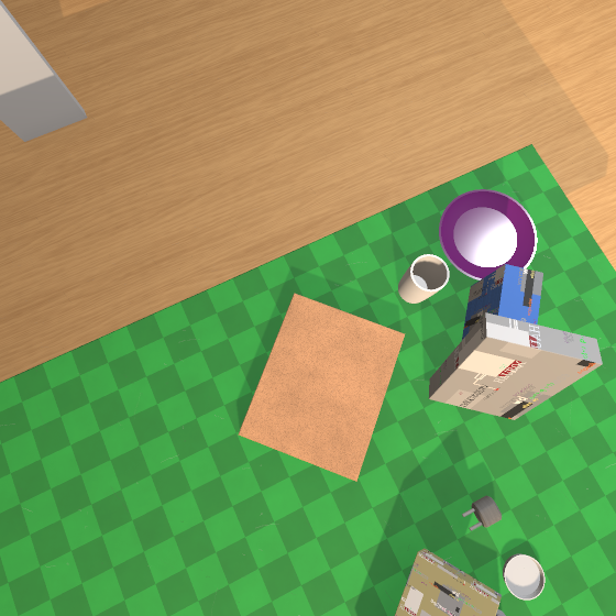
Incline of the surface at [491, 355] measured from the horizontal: 67°
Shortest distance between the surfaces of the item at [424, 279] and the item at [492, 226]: 1.7 inches
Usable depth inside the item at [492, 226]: 0.4 inches
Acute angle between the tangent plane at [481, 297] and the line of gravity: 0°
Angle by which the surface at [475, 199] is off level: 21°
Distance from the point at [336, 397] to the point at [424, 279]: 8.9 inches
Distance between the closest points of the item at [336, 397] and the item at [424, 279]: 2.0 inches
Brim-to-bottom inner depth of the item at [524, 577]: 0.3 inches
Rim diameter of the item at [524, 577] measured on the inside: 2.0 inches
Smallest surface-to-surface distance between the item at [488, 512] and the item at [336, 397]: 5.9 inches
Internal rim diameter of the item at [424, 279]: 1.8 inches
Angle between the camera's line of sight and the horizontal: 78°
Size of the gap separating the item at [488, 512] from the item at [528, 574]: 2.0 inches
